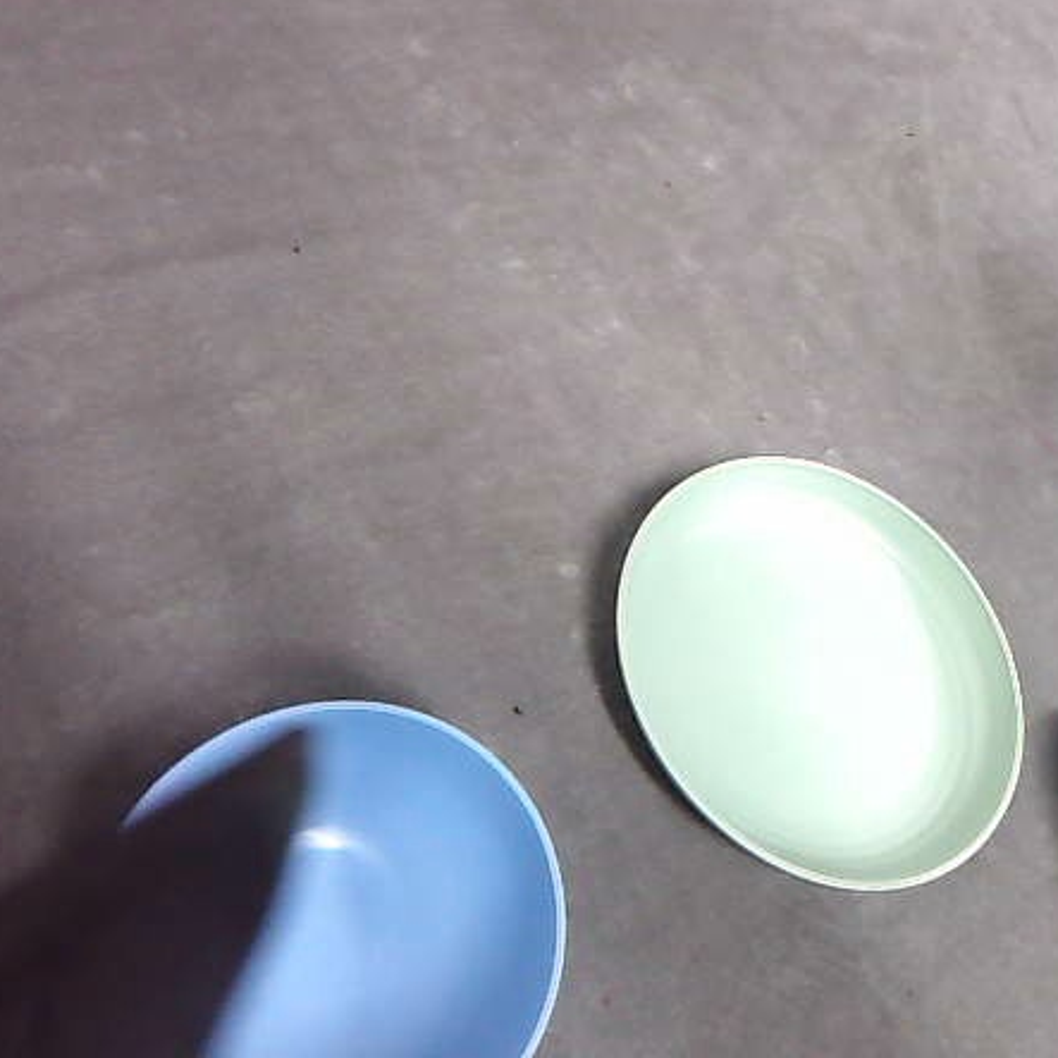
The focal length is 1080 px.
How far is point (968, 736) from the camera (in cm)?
50.6
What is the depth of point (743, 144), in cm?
69.1
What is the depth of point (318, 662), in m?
0.41
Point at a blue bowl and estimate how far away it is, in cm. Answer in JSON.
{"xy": [414, 927], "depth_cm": 36.7}
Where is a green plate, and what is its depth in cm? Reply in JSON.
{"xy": [817, 653], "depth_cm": 50.0}
